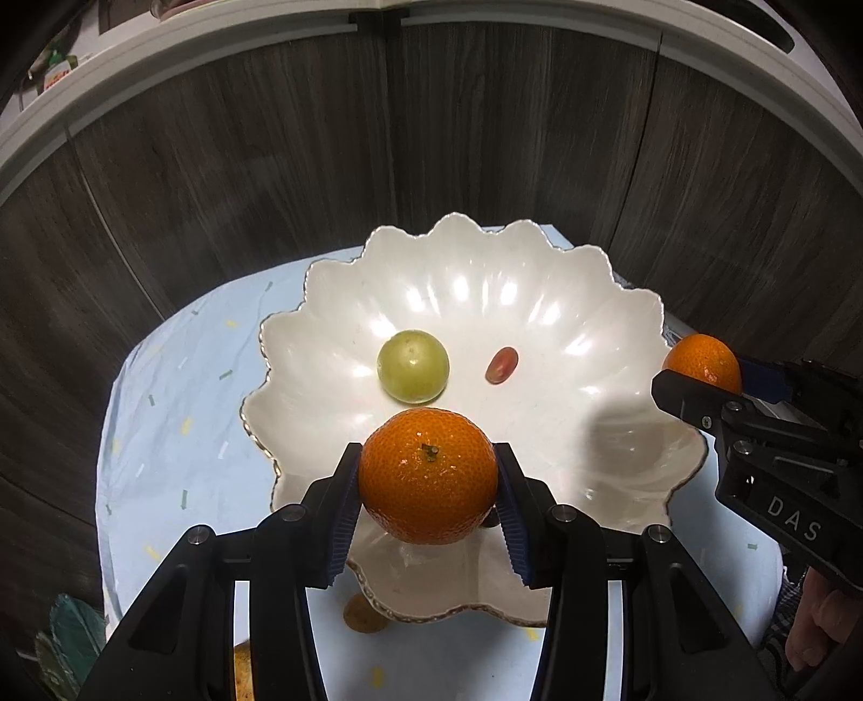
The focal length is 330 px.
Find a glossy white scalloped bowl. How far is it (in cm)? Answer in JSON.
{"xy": [582, 424], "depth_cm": 21.4}
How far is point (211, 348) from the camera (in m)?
0.270
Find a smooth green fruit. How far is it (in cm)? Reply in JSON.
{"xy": [411, 361], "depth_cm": 20.2}
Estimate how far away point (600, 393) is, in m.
0.224
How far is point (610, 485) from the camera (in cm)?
17.4
